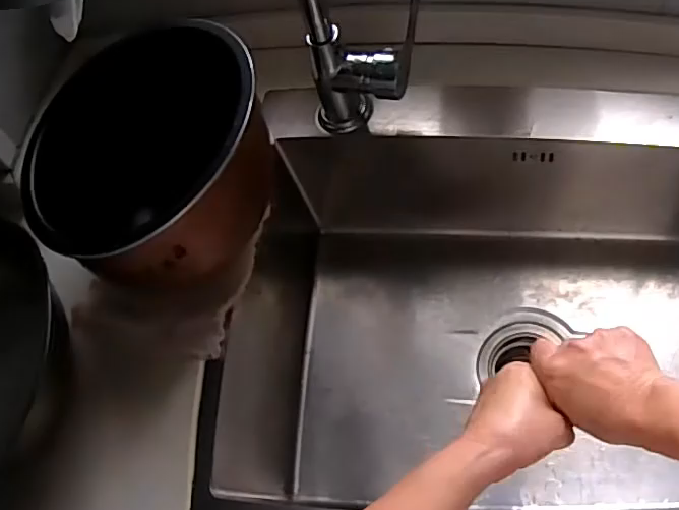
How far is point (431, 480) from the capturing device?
0.362 m

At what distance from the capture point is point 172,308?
0.578 m

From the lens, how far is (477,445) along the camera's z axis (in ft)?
1.239

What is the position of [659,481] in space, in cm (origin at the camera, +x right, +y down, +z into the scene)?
(32.9, 24.6, 57.4)

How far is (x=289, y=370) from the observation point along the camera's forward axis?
70.8 cm

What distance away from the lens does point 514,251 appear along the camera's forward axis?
2.436 ft

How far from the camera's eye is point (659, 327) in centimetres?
64.8

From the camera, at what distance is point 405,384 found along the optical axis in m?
0.684

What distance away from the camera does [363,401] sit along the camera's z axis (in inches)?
26.91

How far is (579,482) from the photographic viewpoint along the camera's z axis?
0.603m
